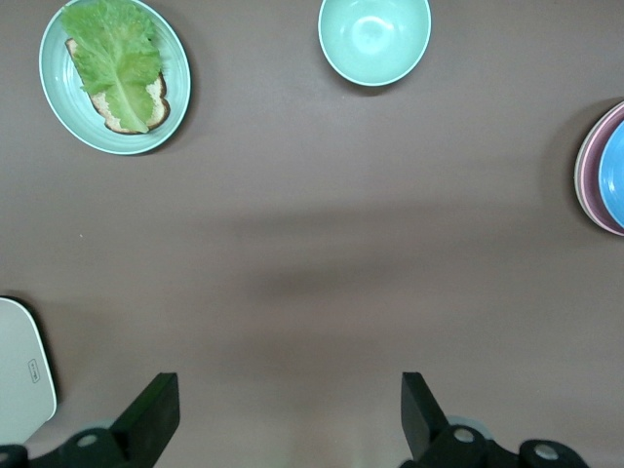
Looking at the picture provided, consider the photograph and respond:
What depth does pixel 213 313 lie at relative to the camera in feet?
1.992

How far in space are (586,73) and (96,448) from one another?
0.647 metres

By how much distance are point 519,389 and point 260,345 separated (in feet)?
1.434

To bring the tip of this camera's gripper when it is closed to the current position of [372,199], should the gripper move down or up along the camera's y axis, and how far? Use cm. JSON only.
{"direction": "up", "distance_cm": 11.9}

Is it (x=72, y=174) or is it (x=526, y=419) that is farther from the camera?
(x=526, y=419)

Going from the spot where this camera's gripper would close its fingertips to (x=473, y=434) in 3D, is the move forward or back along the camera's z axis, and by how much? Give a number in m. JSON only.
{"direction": "back", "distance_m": 0.061}

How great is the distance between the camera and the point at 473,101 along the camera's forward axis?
0.516m

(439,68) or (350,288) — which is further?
(350,288)

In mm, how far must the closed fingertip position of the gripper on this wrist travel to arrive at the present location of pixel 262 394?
526

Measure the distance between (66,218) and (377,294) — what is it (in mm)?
493

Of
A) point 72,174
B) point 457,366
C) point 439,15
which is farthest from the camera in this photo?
point 457,366

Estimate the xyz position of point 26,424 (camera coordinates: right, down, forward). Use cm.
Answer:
(-45.4, 29.4, 59.1)

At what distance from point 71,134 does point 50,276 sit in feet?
0.757

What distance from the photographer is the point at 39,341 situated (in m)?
0.618

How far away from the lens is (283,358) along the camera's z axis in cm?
62.4

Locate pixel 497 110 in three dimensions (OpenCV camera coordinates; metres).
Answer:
(0.252, -0.176, 0.518)

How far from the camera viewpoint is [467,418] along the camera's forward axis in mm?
642

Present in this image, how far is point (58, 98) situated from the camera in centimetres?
51.6

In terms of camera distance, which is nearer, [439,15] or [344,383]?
[439,15]

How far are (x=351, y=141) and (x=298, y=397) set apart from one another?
1.406 ft

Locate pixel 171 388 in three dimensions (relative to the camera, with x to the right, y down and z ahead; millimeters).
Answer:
(-55, 57, 144)

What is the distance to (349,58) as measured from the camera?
492 millimetres

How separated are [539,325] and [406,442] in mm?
302

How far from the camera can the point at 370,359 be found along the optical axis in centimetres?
61.9

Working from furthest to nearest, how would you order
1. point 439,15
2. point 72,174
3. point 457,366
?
1. point 457,366
2. point 72,174
3. point 439,15

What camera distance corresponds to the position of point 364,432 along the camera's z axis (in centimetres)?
65.6

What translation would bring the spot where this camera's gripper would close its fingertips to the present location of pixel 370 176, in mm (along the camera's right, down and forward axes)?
(89, -151, 381)
